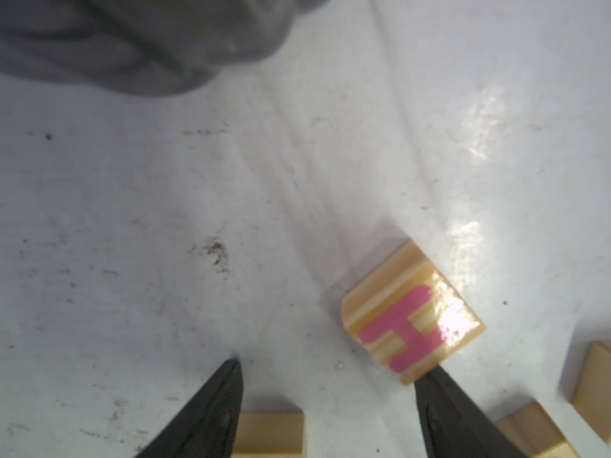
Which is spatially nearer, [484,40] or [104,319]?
[484,40]

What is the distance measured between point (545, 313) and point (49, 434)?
0.199 meters

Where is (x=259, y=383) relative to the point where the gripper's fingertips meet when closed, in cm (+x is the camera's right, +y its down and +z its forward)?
(-2.5, 0.6, 0.5)

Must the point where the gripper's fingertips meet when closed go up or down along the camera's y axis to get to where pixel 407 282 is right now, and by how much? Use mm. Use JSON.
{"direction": "up", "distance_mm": 36}

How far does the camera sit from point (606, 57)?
57mm

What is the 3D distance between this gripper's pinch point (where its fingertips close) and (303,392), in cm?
1.3

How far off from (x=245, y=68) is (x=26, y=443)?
0.170 meters

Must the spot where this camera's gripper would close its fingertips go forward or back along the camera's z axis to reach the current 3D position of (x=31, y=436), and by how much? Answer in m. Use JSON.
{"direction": "forward", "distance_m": 0.023}

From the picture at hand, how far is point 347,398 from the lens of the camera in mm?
100

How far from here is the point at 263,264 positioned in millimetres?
83

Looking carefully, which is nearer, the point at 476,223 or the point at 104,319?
the point at 476,223

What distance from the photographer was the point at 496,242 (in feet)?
0.244

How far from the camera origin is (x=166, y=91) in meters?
0.069

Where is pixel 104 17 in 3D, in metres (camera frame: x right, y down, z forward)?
(-0.048, -0.047, 0.064)

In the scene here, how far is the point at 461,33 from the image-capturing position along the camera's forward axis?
5.9 centimetres

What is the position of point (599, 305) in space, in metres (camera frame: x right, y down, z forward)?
(0.098, 0.024, 0.078)

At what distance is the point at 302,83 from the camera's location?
0.214ft

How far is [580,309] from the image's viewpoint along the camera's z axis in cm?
7.9

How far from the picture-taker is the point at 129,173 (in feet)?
0.254

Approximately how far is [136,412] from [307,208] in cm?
10.7

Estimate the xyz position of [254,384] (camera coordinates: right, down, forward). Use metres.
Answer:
(-0.019, 0.055, 0.100)

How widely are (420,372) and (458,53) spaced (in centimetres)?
8.1

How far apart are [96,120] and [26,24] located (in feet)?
0.075

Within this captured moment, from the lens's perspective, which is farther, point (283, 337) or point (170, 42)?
point (283, 337)

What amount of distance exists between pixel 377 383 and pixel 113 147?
4.43 inches
